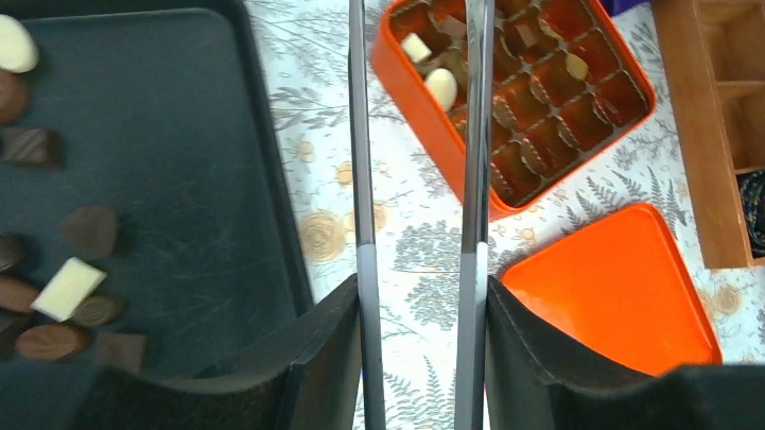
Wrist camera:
**If I crop the image to keep only what lies right of the gripper, will the orange lid still be in the crop?**
yes

**Which direction, left or right, do you sweep the orange lid to get it farther from the gripper, as the camera sees it?**
right

